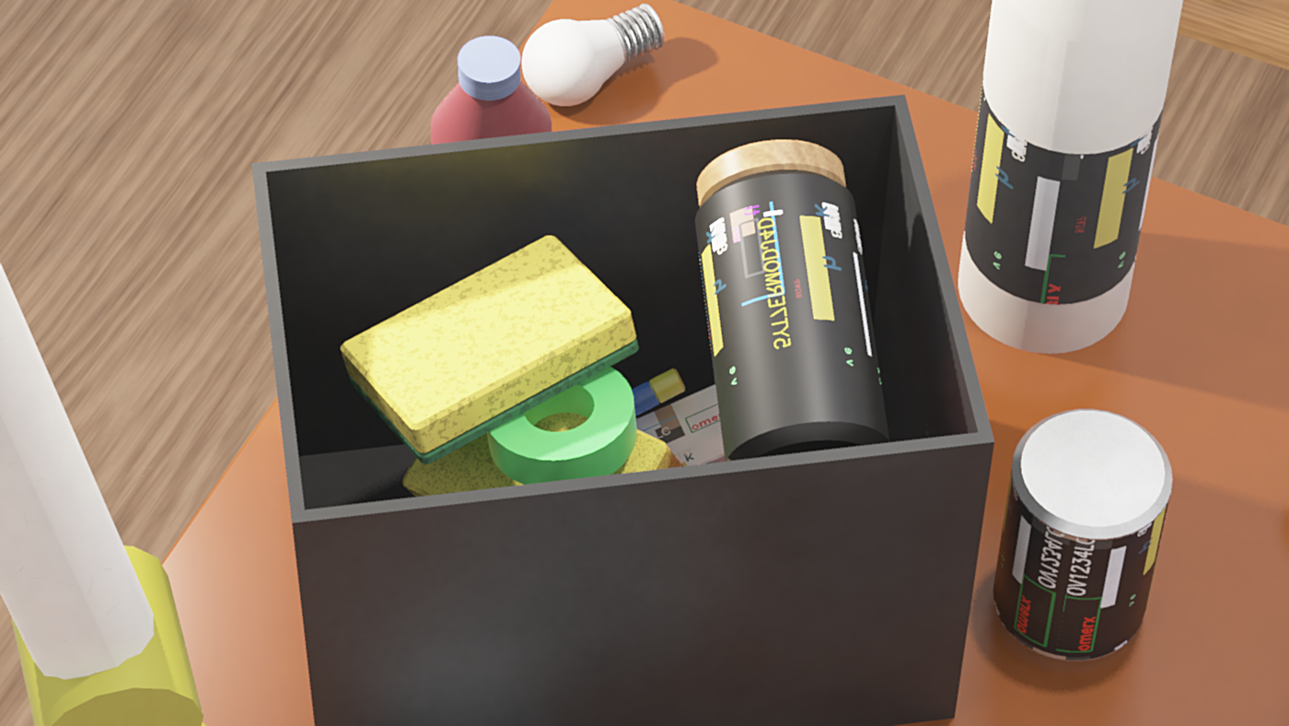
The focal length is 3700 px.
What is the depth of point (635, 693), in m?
1.69
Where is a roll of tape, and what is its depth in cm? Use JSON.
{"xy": [576, 445], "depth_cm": 163.8}
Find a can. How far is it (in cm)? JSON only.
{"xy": [1081, 533], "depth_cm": 168.8}
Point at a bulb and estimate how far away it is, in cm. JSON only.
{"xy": [586, 53], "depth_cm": 195.5}
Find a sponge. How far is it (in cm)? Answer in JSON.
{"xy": [489, 348], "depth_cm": 165.2}
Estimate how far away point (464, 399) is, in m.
1.63
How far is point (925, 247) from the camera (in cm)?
165.7
